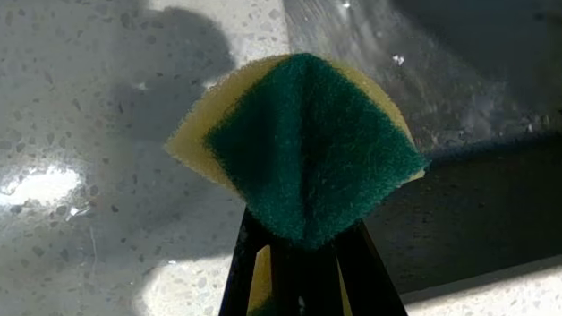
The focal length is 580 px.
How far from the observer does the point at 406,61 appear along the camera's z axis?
1.582 feet

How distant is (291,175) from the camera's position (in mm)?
74

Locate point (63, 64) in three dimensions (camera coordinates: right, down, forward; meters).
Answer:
(-0.082, -0.034, 0.216)

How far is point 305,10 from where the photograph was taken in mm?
453

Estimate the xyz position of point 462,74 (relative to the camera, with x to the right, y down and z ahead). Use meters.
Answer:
(0.146, -0.066, 0.496)

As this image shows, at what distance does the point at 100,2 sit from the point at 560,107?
43.2 cm

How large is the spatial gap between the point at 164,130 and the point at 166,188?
2.3 centimetres

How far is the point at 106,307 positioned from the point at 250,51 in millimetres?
119

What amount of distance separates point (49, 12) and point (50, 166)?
0.185 ft

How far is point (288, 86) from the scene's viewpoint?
0.07 meters

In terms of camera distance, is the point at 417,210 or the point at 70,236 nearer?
the point at 70,236

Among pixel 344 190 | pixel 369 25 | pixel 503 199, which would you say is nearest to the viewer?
pixel 344 190

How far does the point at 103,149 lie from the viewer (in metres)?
0.22

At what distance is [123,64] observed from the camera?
0.727 ft

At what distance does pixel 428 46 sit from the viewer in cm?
48.6

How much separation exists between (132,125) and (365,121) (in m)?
0.17

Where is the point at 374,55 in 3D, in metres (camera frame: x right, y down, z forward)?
(0.071, -0.079, 0.474)

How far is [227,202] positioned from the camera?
0.781 ft

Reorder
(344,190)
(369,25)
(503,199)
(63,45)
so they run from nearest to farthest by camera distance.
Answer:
(344,190)
(63,45)
(503,199)
(369,25)

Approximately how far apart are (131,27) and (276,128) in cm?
16.5

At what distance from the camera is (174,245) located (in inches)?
9.25

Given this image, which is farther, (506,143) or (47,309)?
(506,143)
